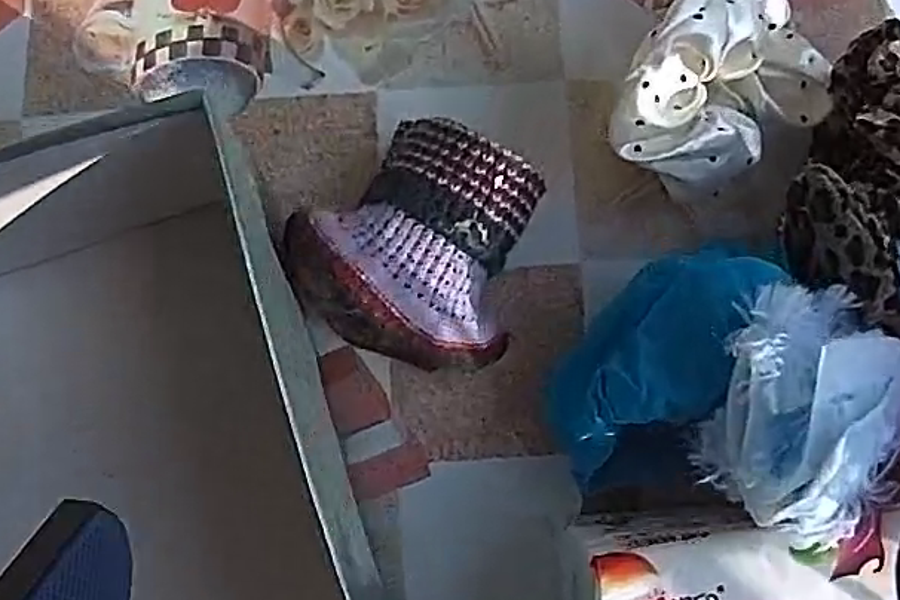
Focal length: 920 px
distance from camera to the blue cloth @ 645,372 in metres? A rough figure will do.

around 0.25 metres

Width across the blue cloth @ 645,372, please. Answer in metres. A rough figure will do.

around 0.05 metres

